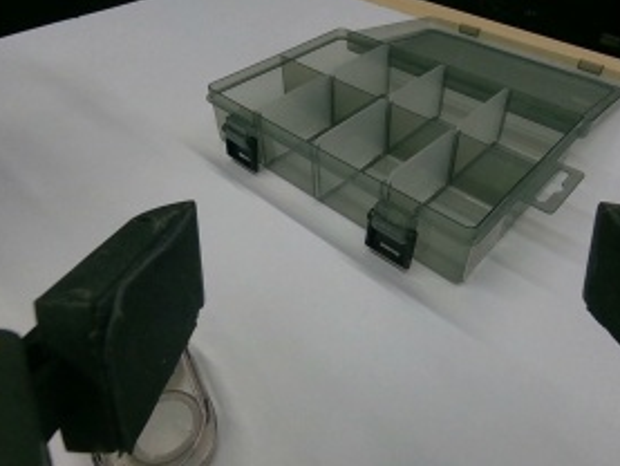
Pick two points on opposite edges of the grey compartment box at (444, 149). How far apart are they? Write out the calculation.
True size ≈ 22.4 cm
Opposite edges: (213, 82), (574, 188)
Apparent size = √((574 − 213)² + (188 − 82)²) = 376 px
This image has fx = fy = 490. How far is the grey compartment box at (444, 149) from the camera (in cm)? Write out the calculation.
Distance from the camera = focal length × true size / apparent size = 490 × 22.4 / 376 = 29.2 cm
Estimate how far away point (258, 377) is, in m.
0.20
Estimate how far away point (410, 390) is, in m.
0.20
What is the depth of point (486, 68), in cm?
40.2
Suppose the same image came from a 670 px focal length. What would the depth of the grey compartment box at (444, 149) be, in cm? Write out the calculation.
Distance from the camera = focal length × true size / apparent size = 670 × 22.4 / 376 = 39.9 cm
